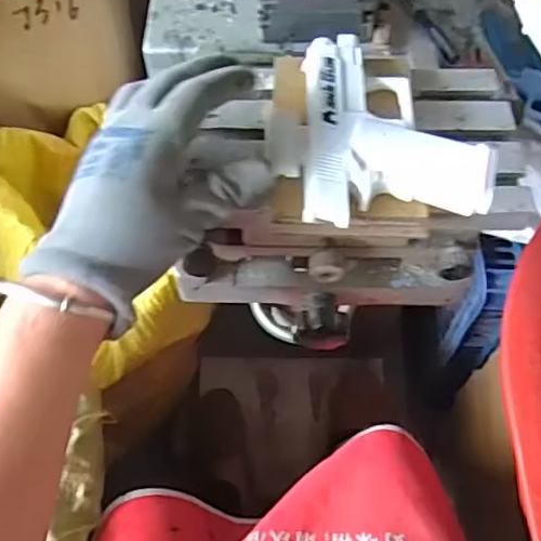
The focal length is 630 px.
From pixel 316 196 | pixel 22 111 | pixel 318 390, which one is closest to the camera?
pixel 316 196

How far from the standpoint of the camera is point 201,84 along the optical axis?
1.060ft

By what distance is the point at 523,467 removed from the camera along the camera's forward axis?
56.1 centimetres

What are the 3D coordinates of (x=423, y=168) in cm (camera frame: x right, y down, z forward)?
(8.6, -5.8, 35.6)

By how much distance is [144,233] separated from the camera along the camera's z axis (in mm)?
301

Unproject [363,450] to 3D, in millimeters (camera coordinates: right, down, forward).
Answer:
(90, 175, 621)

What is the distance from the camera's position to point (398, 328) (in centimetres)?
113.2

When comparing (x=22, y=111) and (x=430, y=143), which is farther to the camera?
(x=22, y=111)

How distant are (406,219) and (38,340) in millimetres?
205

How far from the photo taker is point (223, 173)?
326 mm

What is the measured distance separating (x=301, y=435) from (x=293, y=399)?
0.06 metres

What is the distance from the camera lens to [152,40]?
545 millimetres

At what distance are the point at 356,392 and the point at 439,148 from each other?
0.79m

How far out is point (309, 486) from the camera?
2.012 ft

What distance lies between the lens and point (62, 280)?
0.30 m

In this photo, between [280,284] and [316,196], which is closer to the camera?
[316,196]

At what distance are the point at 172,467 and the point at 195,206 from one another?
868mm

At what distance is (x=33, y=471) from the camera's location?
11.39 inches

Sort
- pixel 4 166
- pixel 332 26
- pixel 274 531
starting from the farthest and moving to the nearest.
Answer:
pixel 4 166 → pixel 274 531 → pixel 332 26

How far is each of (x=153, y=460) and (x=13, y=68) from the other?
26.70 inches

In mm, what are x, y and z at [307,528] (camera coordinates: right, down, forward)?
(34, 238, 591)

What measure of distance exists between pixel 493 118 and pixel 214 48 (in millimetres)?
241

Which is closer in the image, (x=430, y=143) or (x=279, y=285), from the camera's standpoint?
(x=430, y=143)
